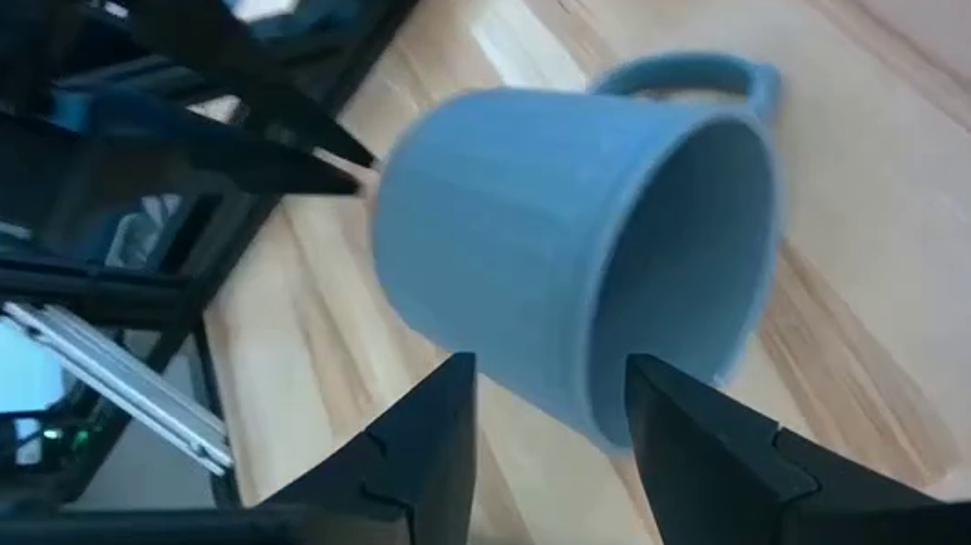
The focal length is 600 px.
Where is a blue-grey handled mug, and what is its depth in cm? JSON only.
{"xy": [578, 205], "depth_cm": 11.5}
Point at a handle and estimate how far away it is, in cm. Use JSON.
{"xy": [714, 70], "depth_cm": 18.6}
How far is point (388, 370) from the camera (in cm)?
27.4
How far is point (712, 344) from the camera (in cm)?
16.7
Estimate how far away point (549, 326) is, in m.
0.116
